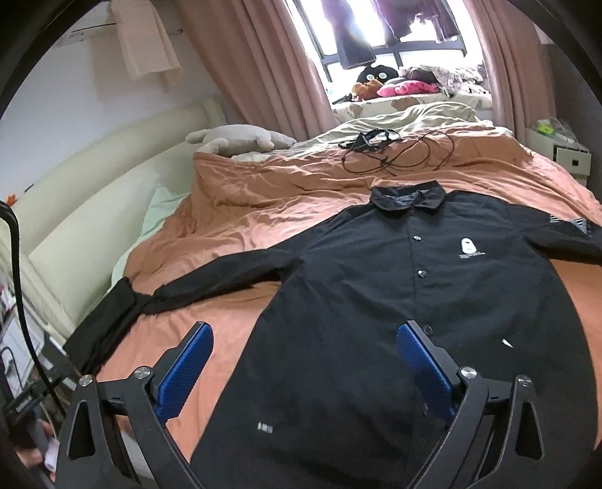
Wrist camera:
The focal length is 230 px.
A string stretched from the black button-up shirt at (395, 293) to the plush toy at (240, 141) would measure 100.6 cm.
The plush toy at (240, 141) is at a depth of 98.5 cm.
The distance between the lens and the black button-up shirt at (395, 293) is 31.0 cm.
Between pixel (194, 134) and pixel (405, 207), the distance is 111.7 cm.
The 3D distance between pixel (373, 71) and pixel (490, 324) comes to 211.5 cm.
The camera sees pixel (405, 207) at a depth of 47.8 cm.
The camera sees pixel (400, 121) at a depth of 93.4 cm.
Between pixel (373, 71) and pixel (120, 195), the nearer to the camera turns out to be pixel (120, 195).
